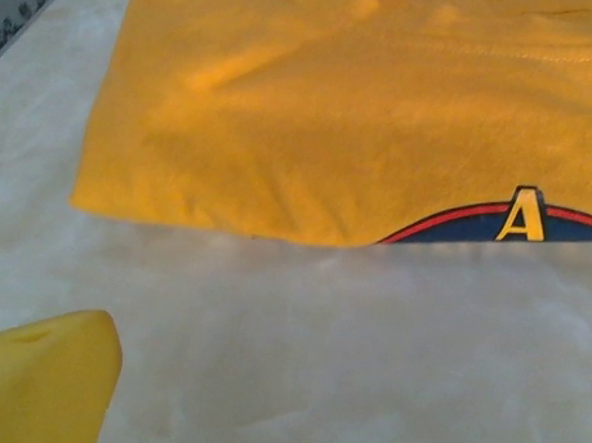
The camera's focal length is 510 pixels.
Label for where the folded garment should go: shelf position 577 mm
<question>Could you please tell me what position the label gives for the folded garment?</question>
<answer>The label gives the shelf position as 577 mm.</answer>
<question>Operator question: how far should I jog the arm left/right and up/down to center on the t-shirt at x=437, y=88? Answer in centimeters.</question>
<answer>The sideways and vertical offset from the gripper's axis to the t-shirt at x=437, y=88 is 2.6 centimeters to the right and 1.1 centimeters up.</answer>
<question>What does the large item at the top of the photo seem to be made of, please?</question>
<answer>It seems to be made of soft fabric.</answer>
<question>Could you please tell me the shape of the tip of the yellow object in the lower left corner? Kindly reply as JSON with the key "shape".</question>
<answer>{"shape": "rounded"}</answer>
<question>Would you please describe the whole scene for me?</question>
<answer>A folded orange-yellow garment lies on a pale surface, with part of a printed design showing at its lower edge. The design has a dark blue area, a red curved band and a yellow letter A. A yellow object, probably part of the gripper, reaches in from the lower left corner.</answer>
